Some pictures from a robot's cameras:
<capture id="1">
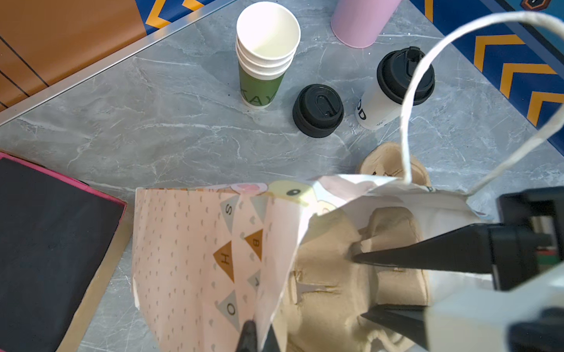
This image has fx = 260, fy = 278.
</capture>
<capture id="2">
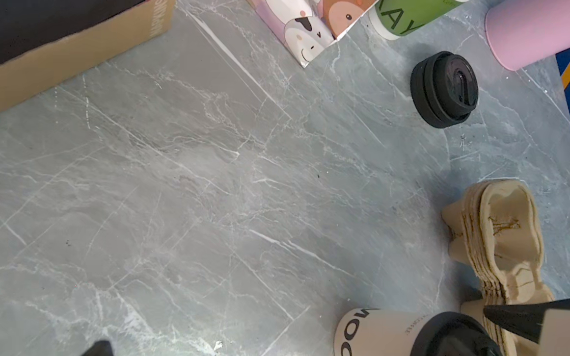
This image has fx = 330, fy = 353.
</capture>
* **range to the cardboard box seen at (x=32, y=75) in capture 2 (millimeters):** 211
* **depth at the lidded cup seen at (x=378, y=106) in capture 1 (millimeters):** 455
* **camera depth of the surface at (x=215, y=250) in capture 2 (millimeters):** 282
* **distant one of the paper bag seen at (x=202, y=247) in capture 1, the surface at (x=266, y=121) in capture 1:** surface at (x=266, y=121) in capture 1
